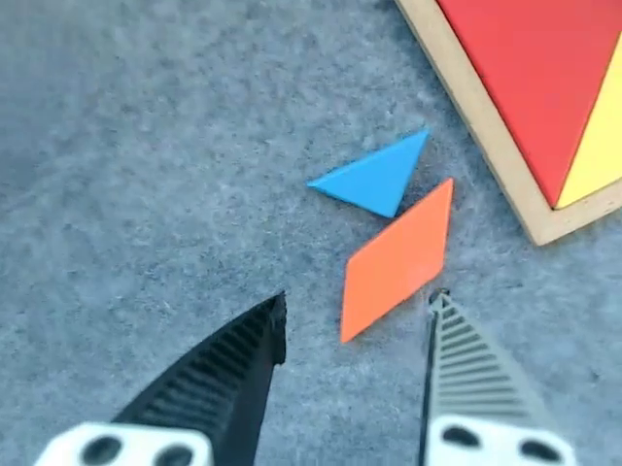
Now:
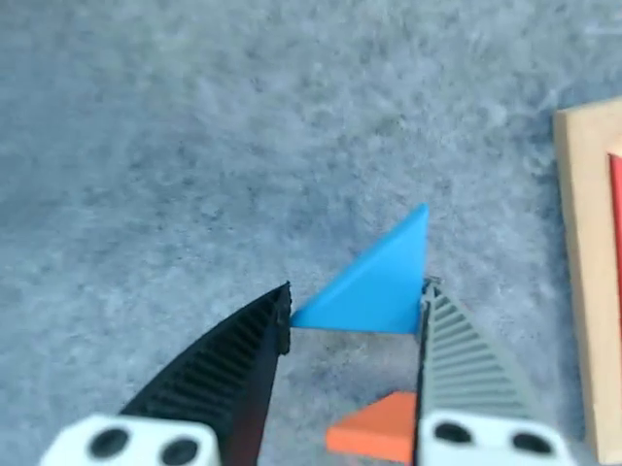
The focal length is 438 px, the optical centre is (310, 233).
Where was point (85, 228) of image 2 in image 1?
[60, 174]
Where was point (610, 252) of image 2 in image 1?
[454, 38]
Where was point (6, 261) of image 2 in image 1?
[14, 221]
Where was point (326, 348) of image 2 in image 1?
[267, 217]
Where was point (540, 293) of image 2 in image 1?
[424, 106]
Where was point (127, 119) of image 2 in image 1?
[66, 76]
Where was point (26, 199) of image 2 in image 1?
[16, 165]
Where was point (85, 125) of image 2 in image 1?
[39, 92]
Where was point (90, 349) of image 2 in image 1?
[90, 276]
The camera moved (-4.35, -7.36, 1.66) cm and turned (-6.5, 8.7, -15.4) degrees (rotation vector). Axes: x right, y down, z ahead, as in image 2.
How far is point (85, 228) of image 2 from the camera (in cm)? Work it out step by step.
Same point in image 1: (60, 174)
Lens distortion: small
Without the rotation = (60, 174) rotated by (6.5, -8.7, 15.4) degrees = (-10, 30)
Parallax in y = 30 − 228 = -198 px
Pixels from centre = 30 − 233 = -203 px
Depth = (focal length × move down − pixels from centre × move ahead) ÷ parallax = (438 × (-7.36) − (-203) × 1.66) ÷ (-198) = (-3223.68 − (-336.98)) ÷ (-198) = -2886.7 ÷ (-198) = 14.6 cm
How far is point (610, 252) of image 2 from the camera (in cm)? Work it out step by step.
Same point in image 1: (454, 38)
Lens distortion: small
Without the rotation = (454, 38) rotated by (6.5, -8.7, 15.4) degrees = (442, 24)
Parallax in y = 24 − 252 = -228 px
Pixels from centre = 24 − 233 = -209 px
Depth = (focal length × move down − pixels from centre × move ahead) ÷ parallax = (438 × (-7.36) − (-209) × 1.66) ÷ (-228) = (-3223.68 − (-346.94)) ÷ (-228) = -2876.74 ÷ (-228) = 12.6 cm
